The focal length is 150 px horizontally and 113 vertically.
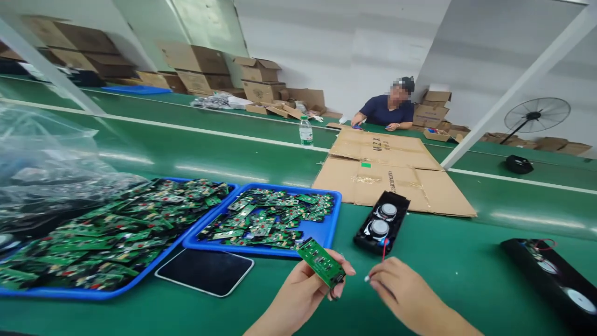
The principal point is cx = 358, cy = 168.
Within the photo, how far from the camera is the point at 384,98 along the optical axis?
4.513 ft

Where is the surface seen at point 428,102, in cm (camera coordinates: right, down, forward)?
(126.0, -157.0, 266.2)

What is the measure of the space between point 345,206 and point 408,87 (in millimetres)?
1370

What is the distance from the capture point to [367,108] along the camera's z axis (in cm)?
151.2

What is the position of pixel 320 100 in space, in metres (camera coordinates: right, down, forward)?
(-0.767, -1.798, 2.986)

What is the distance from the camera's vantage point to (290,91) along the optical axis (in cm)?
282.4

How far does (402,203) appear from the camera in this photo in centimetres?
48.6

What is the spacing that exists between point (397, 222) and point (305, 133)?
675 mm

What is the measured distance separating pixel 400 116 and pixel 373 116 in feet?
0.910

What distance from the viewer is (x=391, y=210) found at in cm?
46.9

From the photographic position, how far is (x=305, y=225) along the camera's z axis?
1.427 feet

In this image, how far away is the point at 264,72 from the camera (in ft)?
8.185

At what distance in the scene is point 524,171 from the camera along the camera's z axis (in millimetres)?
1068

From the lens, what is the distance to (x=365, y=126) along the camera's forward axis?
5.081 feet

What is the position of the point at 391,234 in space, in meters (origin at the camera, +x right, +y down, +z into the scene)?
(0.091, 0.252, 0.418)

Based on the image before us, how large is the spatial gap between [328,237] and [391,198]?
0.240 m

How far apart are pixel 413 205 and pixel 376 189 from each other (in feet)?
0.531

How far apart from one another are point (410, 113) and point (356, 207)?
53.45 inches
